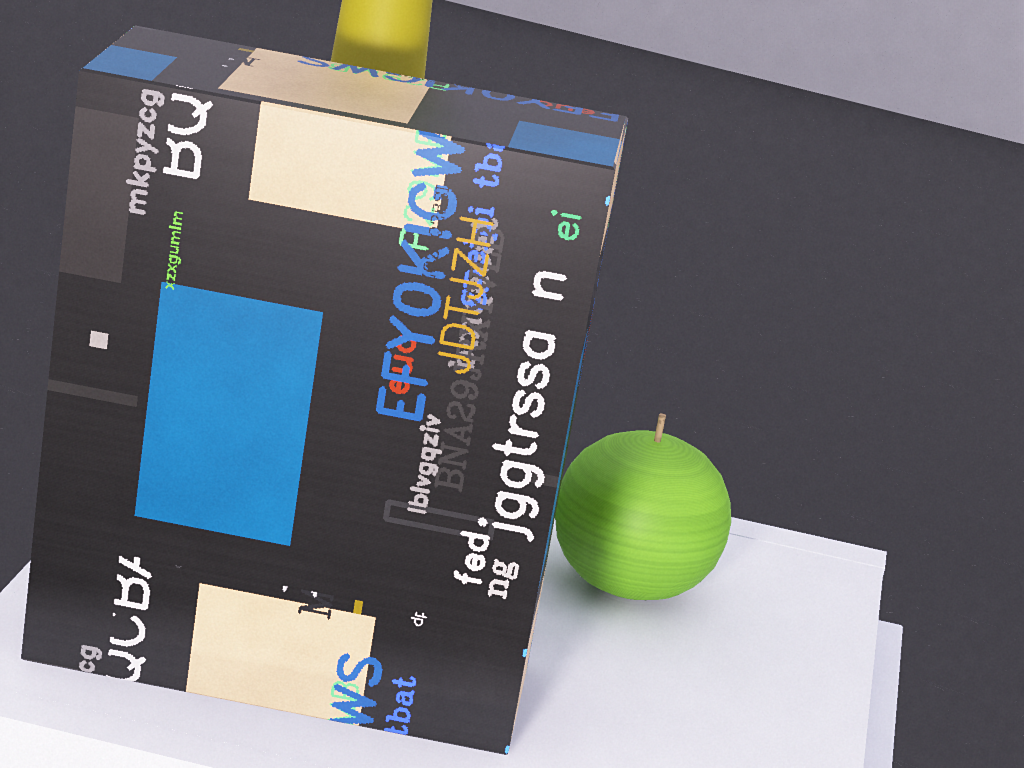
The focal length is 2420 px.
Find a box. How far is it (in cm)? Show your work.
Position in the image: (313, 382)
Edges: (242, 702), (358, 67)
Span in the image = sqrt((358 - 242)**2 + (702 - 67)**2) = 646 px
Actual span ~ 20.2 cm
Distance = focal length * actual span / span in the image = 2420 * 20.2 / 646 = 75.7 cm
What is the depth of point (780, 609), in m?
0.891
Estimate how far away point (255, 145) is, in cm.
69.8
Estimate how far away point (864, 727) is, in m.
0.815
